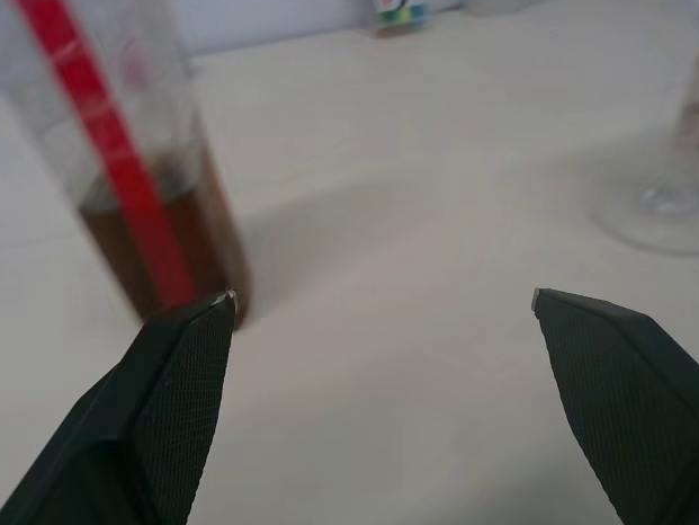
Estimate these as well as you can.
how far behind point (634,508), depth-wise, is point (118,90), in centimetres? Leave out the unit.
6.6

Is the distance from the camera to the drink at (149,247) smaller than the distance from the camera to point (636,219)? Answer yes or no.
Yes

Please determine how far apart point (107,61) and the drink at (149,247) are. (in centimetres) Leave out the unit.
6.4

Out of point (601,478) and point (186,250), which is closer in?
point (601,478)

Along the viewing direction, how far away is point (107,61), in centimetres? Leave out the unit.
12.9

